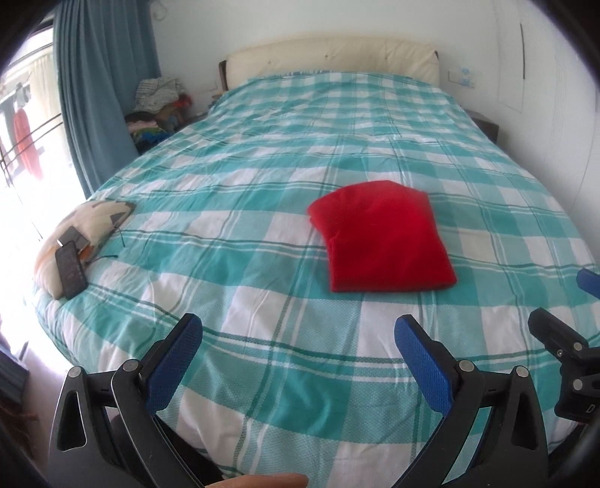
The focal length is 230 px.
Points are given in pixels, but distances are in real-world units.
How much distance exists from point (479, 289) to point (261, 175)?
51.3 centimetres

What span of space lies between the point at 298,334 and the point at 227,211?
1.009ft

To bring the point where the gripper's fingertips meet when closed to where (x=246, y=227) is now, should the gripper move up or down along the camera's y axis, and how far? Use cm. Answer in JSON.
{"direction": "up", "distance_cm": 7.7}

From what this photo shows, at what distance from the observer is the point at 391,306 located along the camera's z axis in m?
0.271

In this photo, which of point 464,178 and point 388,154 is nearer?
point 464,178

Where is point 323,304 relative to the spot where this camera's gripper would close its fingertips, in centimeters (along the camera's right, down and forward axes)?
(3.4, 3.6, 16.4)

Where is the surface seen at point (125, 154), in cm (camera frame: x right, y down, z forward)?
(-137.8, -76.6, 137.3)

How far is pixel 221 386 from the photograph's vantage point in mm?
214

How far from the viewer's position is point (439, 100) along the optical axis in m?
1.003

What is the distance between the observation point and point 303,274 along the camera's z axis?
0.335 meters

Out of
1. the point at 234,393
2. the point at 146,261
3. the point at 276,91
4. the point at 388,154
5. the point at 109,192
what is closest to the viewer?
the point at 234,393

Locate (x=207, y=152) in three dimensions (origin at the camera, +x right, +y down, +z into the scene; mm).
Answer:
(-331, -358, 762)

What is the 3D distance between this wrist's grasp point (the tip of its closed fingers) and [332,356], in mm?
142

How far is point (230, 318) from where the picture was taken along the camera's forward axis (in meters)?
0.292

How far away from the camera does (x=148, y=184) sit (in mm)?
663

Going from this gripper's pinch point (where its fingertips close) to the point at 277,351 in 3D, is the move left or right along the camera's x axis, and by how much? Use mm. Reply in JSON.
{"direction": "left", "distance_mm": 23}

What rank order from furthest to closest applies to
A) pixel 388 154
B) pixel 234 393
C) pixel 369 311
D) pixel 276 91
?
pixel 276 91
pixel 388 154
pixel 369 311
pixel 234 393

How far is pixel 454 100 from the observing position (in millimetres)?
1013

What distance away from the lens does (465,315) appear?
0.237m

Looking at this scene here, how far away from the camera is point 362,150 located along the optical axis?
1.952 feet

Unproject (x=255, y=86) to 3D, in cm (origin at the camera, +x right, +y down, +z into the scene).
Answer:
(-29.4, -115.4, 133.1)

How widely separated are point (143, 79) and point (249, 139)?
6.361 feet

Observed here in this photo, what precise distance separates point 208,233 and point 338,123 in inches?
29.58

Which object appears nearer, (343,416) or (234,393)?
(343,416)

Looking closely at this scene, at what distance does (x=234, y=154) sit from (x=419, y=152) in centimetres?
58.1

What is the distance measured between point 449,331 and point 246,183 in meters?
0.505

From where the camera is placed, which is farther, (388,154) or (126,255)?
(388,154)
